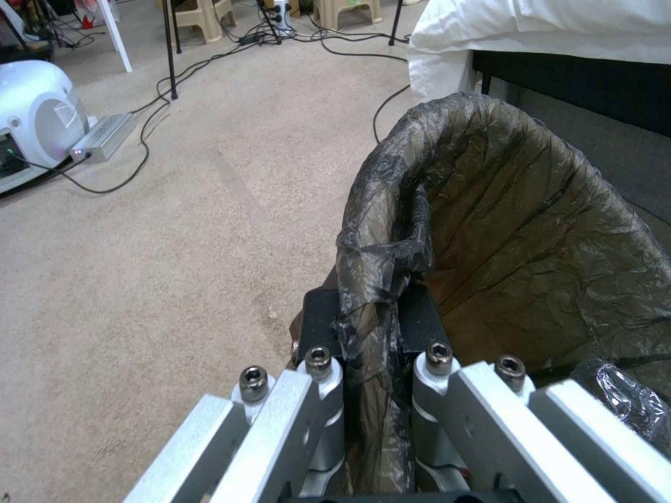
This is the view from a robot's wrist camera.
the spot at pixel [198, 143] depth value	126 cm
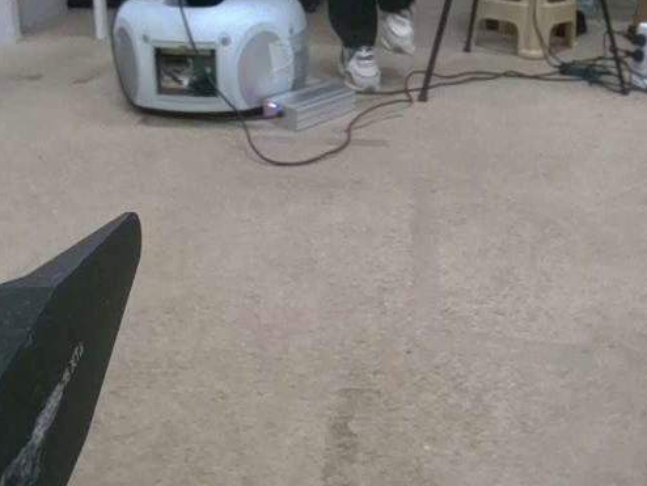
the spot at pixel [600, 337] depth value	94 cm
